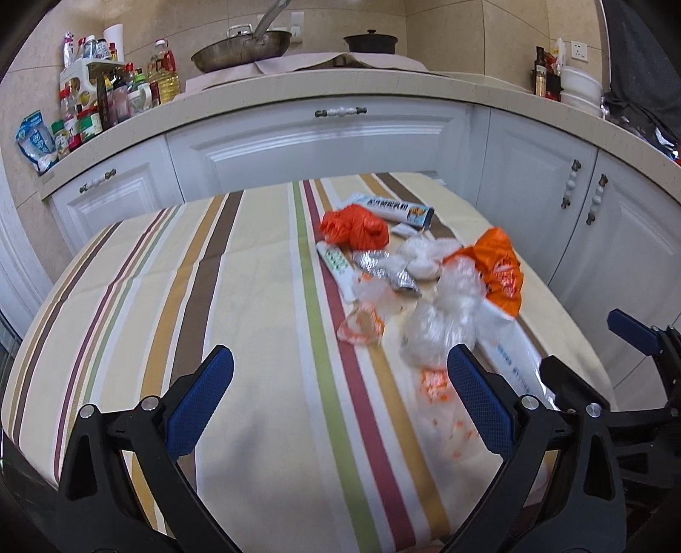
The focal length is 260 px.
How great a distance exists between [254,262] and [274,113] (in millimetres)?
377

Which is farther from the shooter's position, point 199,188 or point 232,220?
point 199,188

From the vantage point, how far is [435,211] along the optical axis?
14.06 inches

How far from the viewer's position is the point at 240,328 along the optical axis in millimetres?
214

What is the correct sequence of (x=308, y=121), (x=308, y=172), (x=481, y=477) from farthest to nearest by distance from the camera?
(x=308, y=172) → (x=308, y=121) → (x=481, y=477)

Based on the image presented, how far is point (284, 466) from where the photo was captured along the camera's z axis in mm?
128

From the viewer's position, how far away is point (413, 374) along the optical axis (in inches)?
6.88

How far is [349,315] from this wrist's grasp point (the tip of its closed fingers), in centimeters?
7.7

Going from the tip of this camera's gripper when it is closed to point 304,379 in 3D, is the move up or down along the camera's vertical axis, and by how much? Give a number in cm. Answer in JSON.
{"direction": "down", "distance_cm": 4.1}

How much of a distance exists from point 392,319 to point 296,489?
0.151 metres

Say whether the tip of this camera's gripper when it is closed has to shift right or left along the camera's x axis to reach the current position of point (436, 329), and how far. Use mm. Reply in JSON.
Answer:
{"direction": "right", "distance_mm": 64}

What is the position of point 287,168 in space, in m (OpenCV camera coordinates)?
(-0.125, -0.243, 0.560)

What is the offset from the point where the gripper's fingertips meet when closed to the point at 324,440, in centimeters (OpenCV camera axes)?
(-1.1, 7.0, 1.1)

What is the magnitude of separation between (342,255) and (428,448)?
19.6 cm

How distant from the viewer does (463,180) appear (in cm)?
74.1

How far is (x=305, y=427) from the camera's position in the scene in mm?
149

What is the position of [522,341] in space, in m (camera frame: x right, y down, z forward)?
(0.131, 0.048, 0.153)

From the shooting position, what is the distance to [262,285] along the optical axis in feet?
0.839

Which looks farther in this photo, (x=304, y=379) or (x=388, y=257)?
(x=388, y=257)

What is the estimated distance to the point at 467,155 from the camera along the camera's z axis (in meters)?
0.687

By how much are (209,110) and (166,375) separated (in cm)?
48.9

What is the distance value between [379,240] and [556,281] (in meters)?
0.559

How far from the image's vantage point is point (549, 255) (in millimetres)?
506

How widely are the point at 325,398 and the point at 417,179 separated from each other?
42.4cm

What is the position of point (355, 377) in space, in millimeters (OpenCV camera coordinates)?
(10, 73, 177)

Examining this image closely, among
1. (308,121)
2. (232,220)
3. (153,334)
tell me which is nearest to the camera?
(153,334)

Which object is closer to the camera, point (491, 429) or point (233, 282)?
point (491, 429)
